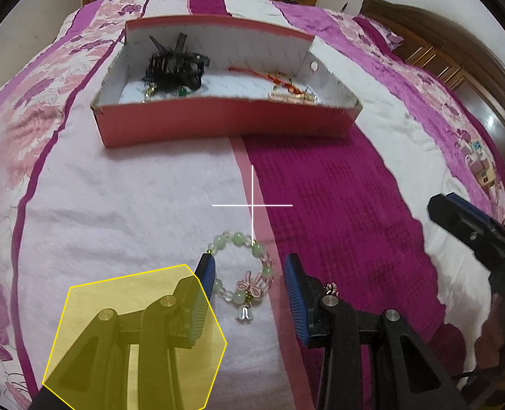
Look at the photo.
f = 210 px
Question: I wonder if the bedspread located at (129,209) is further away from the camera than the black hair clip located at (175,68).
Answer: No.

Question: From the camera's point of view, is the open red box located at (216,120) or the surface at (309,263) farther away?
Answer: The open red box located at (216,120).

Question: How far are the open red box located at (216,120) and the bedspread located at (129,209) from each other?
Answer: 9.9cm.

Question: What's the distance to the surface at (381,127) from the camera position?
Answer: 27.1cm.

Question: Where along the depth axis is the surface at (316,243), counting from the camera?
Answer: 14.9cm.

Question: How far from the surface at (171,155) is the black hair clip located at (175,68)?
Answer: 11.5cm.

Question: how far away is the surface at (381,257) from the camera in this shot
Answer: 15.6cm.

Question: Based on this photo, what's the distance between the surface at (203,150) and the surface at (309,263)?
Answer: 12.4cm.

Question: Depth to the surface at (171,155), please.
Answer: 16.3cm.

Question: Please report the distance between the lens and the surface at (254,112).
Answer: 16.8cm.

